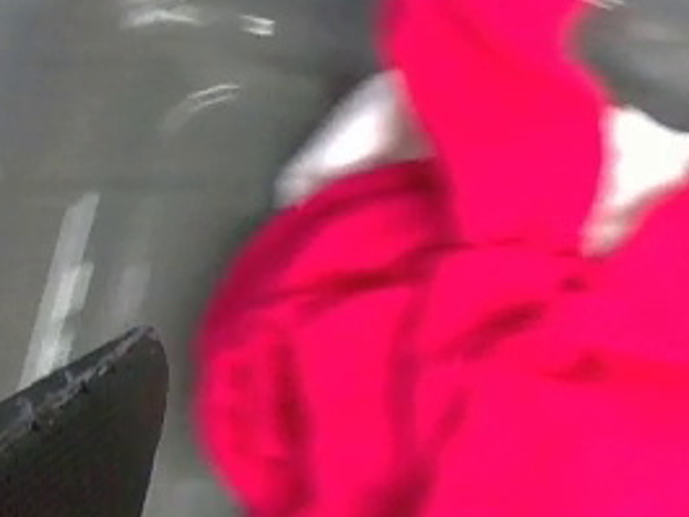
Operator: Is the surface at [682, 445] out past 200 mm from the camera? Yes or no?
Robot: yes
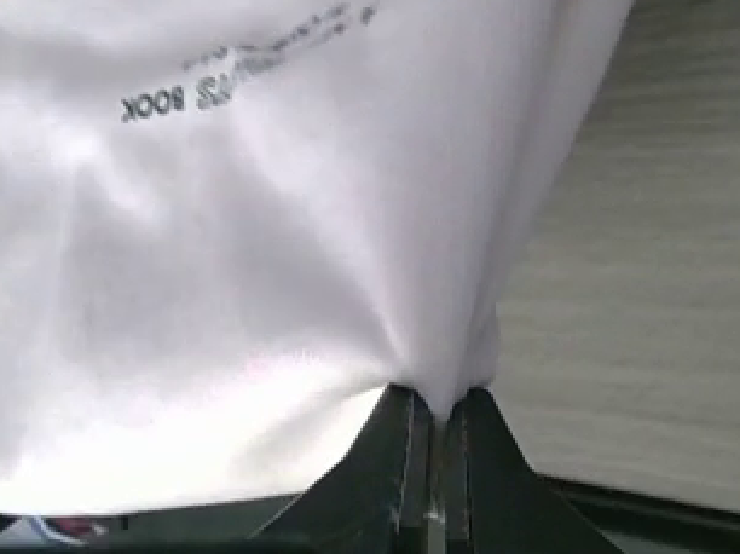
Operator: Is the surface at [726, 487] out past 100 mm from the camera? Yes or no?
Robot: yes
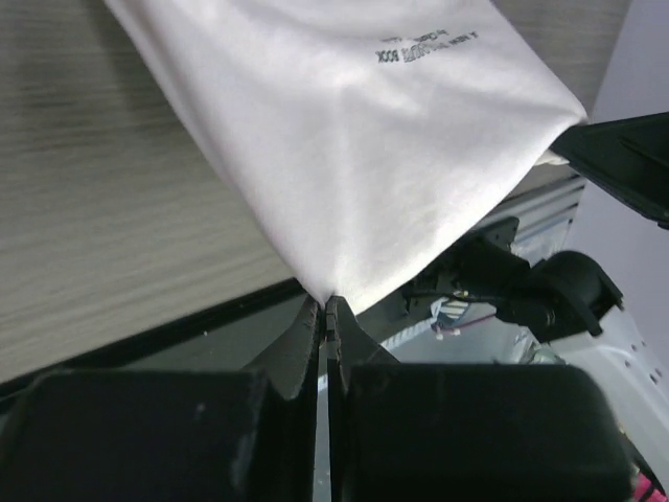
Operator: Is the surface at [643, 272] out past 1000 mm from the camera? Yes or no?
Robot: no
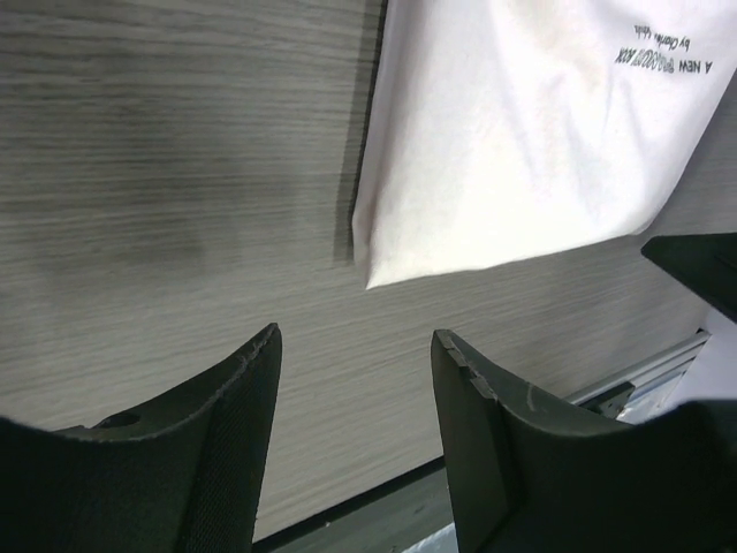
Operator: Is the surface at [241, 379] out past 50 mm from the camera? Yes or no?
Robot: yes
